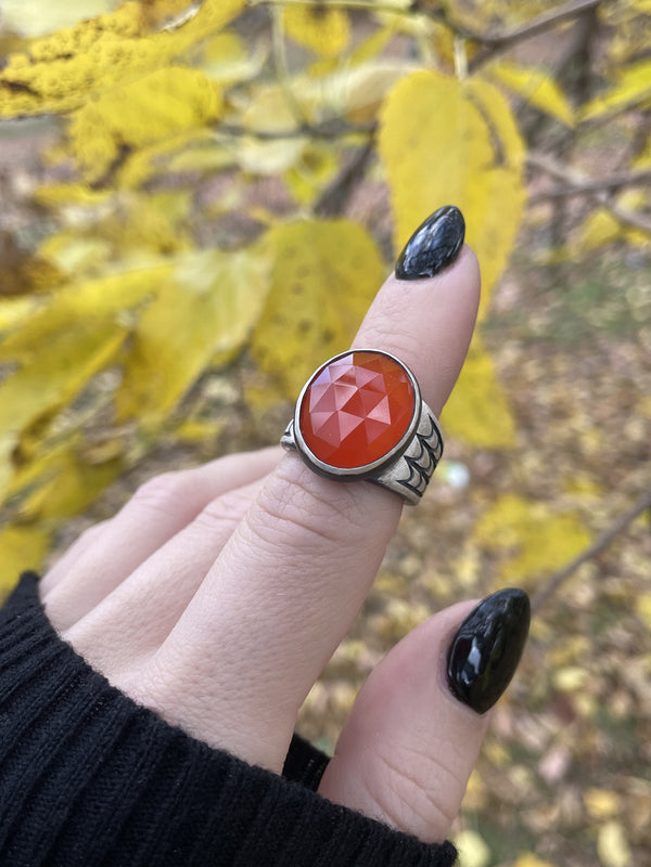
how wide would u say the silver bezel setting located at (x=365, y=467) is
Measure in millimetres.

19 mm

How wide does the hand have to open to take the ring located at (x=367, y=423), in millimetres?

22 mm

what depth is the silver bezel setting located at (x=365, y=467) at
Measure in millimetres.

127 mm

